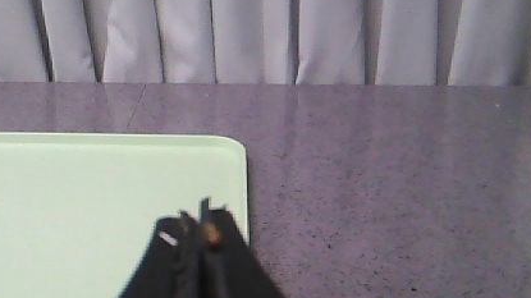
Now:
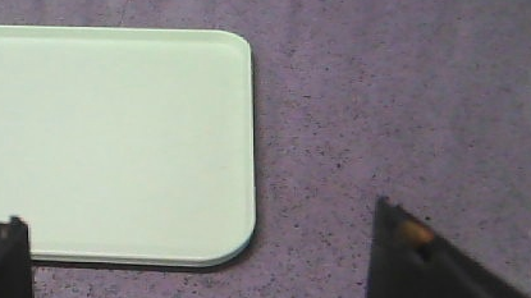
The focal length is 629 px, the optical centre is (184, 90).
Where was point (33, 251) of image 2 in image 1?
out of view
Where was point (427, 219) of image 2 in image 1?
[414, 290]
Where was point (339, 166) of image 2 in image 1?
[329, 247]
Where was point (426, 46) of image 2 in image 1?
[408, 152]
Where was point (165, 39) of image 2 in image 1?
[167, 144]
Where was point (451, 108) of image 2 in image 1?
[432, 200]
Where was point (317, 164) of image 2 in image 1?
[309, 245]
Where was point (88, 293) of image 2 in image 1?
out of view
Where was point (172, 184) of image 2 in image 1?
hidden
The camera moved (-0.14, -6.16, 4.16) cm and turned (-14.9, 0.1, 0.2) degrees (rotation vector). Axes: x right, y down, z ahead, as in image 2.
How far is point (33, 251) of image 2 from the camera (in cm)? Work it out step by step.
Same point in image 1: out of view, so can't triangulate
Depth by eye ≈ 37.4 cm
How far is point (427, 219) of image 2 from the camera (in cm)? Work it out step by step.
Same point in image 1: (414, 290)
Lens distortion: small
Without the rotation = (414, 290) rotated by (14.9, -0.1, -0.2) degrees = (403, 119)
Parallax in y = 119 - 219 = -100 px
Pixels from centre = 119 - 90 = 29 px
Depth = (focal length × move down - pixels from centre × move ahead) / parallax = (629 × (-6.16) - 29 × 4.16) / (-100) = (-3874.64 - 120.64) / (-100) = -3995.28 / (-100) = 40.0 cm
